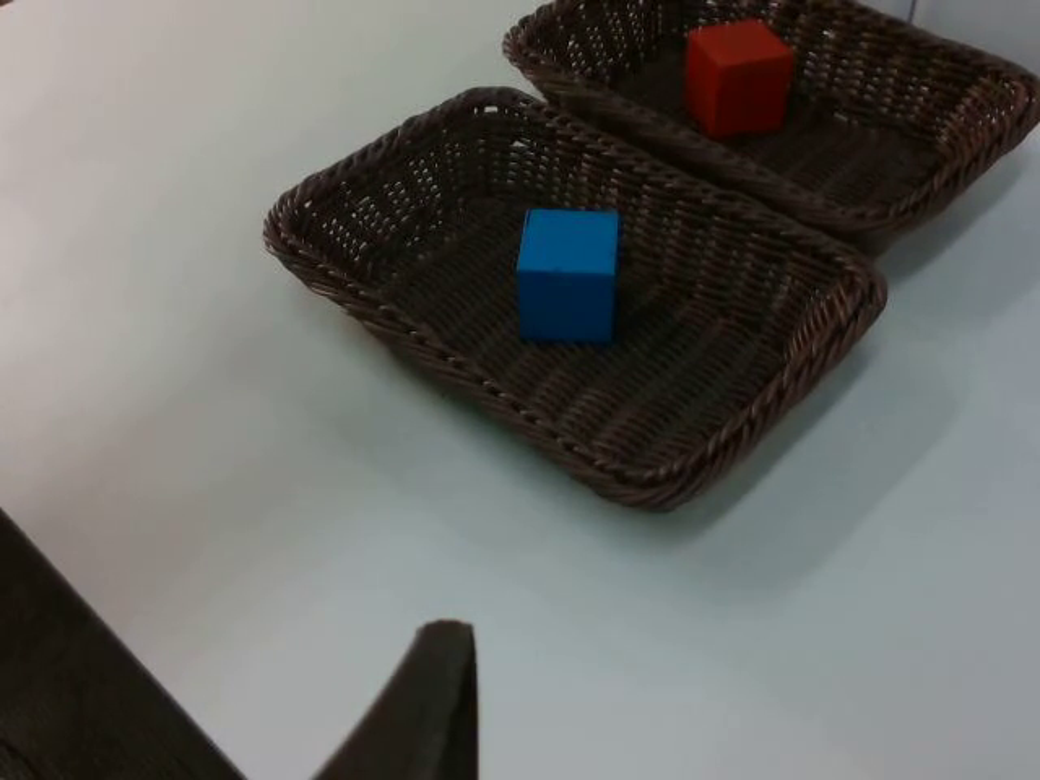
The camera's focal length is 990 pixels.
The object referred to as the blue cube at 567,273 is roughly 7.0 cm long.
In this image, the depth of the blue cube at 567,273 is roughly 49.9 cm.
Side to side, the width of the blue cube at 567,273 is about 4.9 cm.
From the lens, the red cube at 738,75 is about 60.5 cm away.
